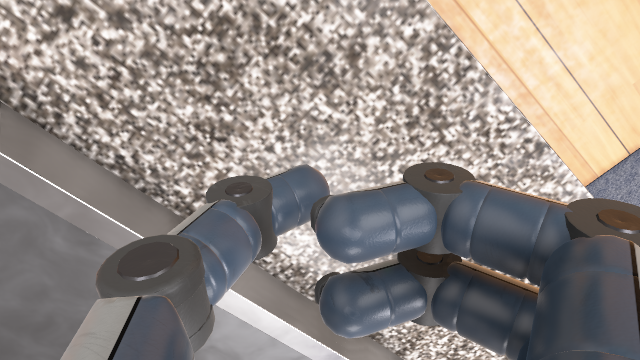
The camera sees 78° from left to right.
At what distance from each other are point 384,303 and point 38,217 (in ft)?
1.47

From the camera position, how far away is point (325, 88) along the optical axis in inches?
14.82

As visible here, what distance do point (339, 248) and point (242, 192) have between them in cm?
3.8

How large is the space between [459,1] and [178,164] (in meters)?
1.12

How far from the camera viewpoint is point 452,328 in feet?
0.31

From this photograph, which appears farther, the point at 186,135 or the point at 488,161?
the point at 488,161

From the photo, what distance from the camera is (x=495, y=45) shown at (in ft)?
4.19

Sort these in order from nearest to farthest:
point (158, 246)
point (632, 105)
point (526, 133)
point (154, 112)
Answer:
point (158, 246), point (154, 112), point (526, 133), point (632, 105)

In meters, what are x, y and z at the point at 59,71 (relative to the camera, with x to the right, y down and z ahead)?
(-0.237, -0.099, 0.358)

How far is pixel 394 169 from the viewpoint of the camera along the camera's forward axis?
423 millimetres

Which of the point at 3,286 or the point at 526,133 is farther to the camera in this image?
the point at 3,286

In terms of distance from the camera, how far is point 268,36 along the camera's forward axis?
0.35 metres

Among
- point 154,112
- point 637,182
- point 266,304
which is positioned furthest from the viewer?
point 637,182

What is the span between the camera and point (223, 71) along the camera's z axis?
0.36 meters

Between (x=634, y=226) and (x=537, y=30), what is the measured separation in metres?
1.44

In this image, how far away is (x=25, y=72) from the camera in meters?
0.36

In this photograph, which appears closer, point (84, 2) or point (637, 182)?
point (84, 2)

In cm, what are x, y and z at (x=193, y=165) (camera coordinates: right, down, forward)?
(-13.2, -1.5, 41.0)

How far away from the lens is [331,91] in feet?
1.24

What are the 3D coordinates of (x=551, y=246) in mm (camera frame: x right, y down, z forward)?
(42, 12, 72)

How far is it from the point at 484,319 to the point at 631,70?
5.449ft

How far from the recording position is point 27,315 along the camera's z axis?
19.01 inches

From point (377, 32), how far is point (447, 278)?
303 mm
